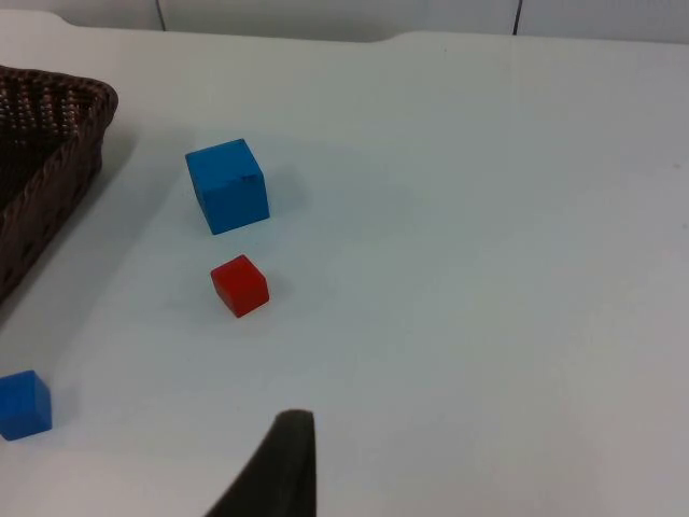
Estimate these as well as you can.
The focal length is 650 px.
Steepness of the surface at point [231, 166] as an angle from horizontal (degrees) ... 1
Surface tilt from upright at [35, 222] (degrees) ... 24
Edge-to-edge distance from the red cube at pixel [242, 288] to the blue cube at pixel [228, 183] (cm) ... 5.5
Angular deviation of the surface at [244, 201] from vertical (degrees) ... 4
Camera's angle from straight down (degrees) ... 42
